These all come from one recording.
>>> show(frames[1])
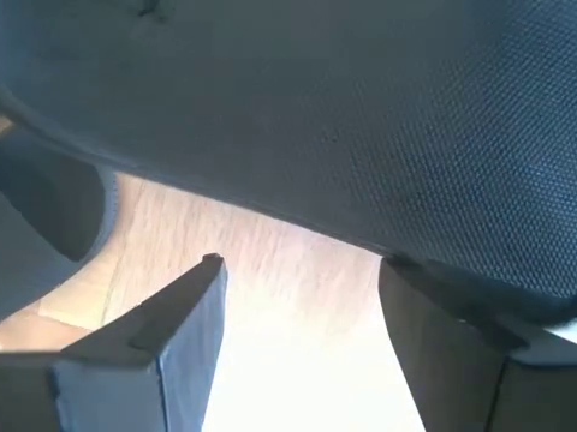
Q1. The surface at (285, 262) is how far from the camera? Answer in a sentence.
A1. The surface at (285, 262) is at a depth of 28.8 centimetres.

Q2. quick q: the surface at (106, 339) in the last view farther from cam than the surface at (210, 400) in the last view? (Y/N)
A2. N.

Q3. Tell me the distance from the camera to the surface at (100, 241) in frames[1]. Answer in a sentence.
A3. From the lens, the surface at (100, 241) in frames[1] is about 26.3 centimetres away.

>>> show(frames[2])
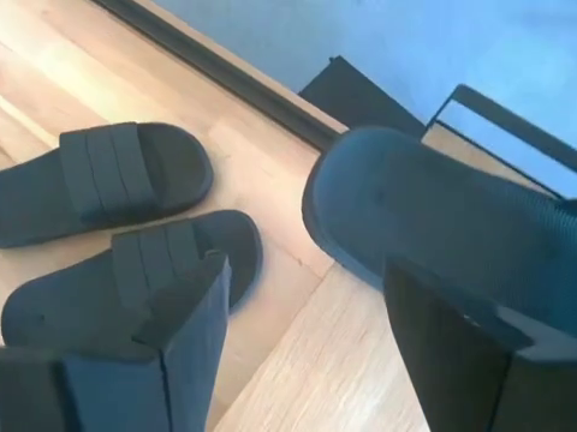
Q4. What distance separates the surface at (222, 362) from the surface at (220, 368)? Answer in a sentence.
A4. The Euclidean distance from the surface at (222, 362) to the surface at (220, 368) measures 0.6 centimetres.

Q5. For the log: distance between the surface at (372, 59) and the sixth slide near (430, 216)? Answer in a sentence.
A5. The segment joining the surface at (372, 59) and the sixth slide near (430, 216) has a length of 129.2 centimetres.

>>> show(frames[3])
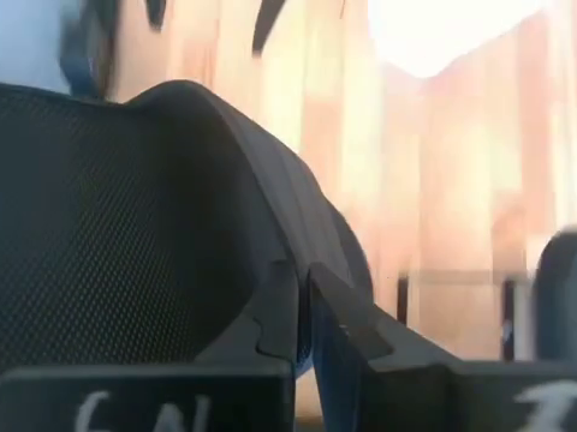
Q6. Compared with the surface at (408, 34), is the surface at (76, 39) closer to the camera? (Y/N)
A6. Y.

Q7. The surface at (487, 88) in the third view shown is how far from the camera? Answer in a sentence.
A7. From where the picture was taken, the surface at (487, 88) in the third view shown is about 48.8 centimetres away.

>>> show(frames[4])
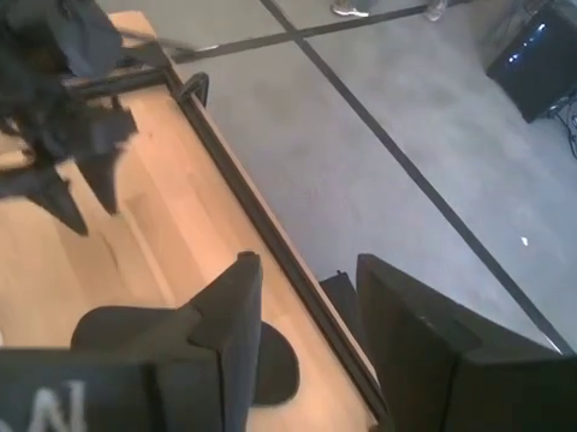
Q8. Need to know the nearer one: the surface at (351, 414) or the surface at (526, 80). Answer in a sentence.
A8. Looking at the surface at (351, 414) and the surface at (526, 80), what sits nearer the lens is the surface at (351, 414).

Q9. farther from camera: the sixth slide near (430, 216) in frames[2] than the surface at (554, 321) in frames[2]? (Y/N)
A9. Y.

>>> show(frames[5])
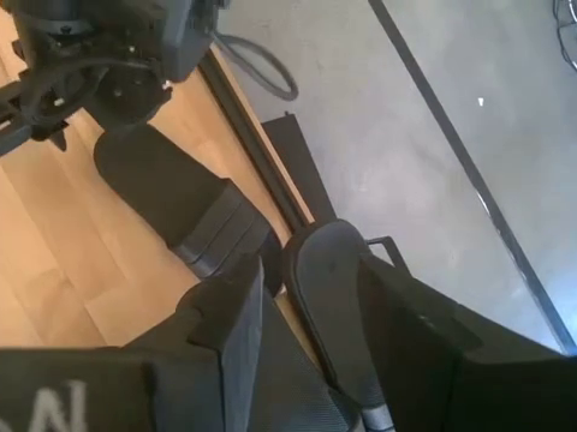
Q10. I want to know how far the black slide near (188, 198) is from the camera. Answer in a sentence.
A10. The distance from the camera to the black slide near (188, 198) is 41.3 centimetres.

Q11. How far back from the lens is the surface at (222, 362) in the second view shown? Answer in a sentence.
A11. The picture puts the surface at (222, 362) in the second view shown at a depth of 35.0 centimetres.

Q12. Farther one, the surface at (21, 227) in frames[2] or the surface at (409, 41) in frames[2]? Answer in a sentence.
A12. Measured from the camera, the farther of the surface at (21, 227) in frames[2] and the surface at (409, 41) in frames[2] is the surface at (409, 41) in frames[2].

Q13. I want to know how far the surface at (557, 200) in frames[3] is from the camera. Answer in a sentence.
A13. Relative to the camera, the surface at (557, 200) in frames[3] sits at a depth of 49.4 centimetres.

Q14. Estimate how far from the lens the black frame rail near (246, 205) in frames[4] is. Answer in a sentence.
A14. The camera sees the black frame rail near (246, 205) in frames[4] at a depth of 57.9 centimetres.

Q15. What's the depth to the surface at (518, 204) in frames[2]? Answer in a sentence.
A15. The depth at the surface at (518, 204) in frames[2] is 19.1 centimetres.

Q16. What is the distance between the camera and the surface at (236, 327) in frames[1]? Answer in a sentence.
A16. The surface at (236, 327) in frames[1] lies at roughly 29.4 centimetres from the camera.

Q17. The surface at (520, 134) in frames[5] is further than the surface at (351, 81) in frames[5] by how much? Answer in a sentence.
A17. Relative to the surface at (351, 81) in frames[5], the surface at (520, 134) in frames[5] is further back by 35.6 centimetres.

